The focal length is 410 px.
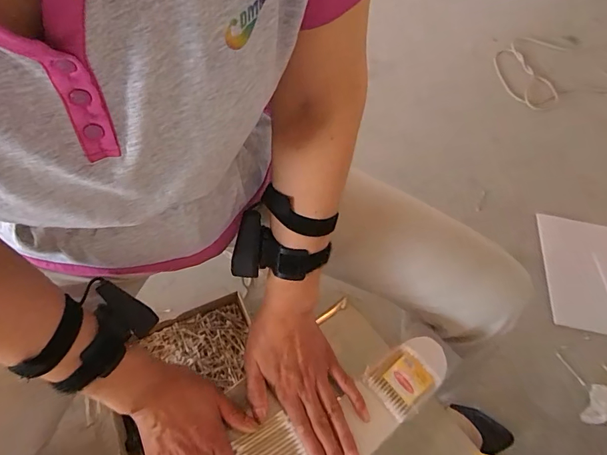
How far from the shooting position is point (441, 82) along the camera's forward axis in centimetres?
148.7

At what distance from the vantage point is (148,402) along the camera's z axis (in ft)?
1.337

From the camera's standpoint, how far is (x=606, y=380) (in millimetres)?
1014

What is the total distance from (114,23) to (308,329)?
0.385 metres

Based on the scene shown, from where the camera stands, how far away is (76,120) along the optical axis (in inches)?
7.49

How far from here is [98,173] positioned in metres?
0.215

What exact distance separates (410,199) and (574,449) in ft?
2.425

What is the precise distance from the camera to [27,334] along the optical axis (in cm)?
30.8

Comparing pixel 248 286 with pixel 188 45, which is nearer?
pixel 188 45

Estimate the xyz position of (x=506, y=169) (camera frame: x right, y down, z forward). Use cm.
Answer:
(58.5, -17.8, 128.2)

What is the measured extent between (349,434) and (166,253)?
274 mm

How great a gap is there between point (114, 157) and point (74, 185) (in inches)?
1.15

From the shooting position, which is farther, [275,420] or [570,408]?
[570,408]

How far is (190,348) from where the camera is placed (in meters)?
0.884

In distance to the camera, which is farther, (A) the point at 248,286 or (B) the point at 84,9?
(A) the point at 248,286

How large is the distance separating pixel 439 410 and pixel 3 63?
519 mm

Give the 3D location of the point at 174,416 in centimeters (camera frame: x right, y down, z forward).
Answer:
(-13.6, 19.4, 42.5)

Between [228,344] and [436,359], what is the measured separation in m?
0.525

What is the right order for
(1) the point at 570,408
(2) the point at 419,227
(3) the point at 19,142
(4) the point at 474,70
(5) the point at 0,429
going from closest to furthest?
1. (3) the point at 19,142
2. (5) the point at 0,429
3. (2) the point at 419,227
4. (1) the point at 570,408
5. (4) the point at 474,70

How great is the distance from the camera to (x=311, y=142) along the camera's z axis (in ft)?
1.187

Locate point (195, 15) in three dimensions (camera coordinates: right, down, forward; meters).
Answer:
(-0.051, -0.100, 0.178)

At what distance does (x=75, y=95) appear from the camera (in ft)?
0.589

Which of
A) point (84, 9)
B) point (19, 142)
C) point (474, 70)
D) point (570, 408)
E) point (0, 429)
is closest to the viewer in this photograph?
point (84, 9)
